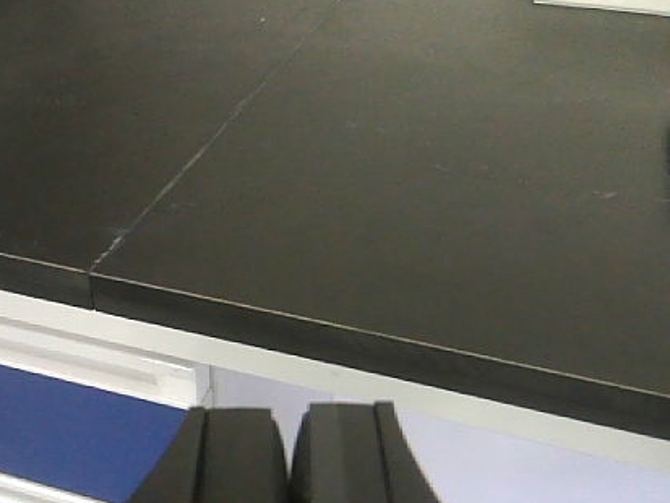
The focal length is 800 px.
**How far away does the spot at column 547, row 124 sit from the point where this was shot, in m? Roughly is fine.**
It's about 0.55 m away.

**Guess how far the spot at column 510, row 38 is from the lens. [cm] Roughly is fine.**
That's 69 cm.

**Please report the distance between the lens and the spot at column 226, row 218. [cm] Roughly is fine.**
I'd estimate 45 cm.

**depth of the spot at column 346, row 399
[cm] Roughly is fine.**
Estimated at 40 cm.

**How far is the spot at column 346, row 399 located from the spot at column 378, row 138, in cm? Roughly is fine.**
roughly 20 cm

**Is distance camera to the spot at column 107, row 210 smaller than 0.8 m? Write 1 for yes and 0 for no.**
1

